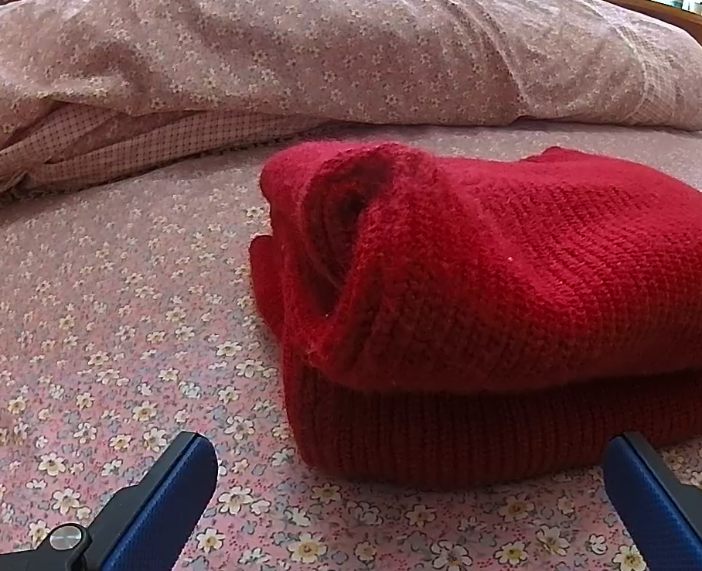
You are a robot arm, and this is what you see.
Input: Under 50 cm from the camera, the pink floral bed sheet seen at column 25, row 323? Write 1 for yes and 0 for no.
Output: 1
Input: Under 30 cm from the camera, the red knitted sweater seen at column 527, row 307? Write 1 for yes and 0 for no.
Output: 1
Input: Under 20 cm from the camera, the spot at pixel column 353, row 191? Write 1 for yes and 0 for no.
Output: 1
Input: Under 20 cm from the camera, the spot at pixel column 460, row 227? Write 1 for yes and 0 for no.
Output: 1
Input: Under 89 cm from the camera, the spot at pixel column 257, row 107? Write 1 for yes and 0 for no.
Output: 1
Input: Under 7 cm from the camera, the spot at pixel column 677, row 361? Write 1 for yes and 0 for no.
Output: 0
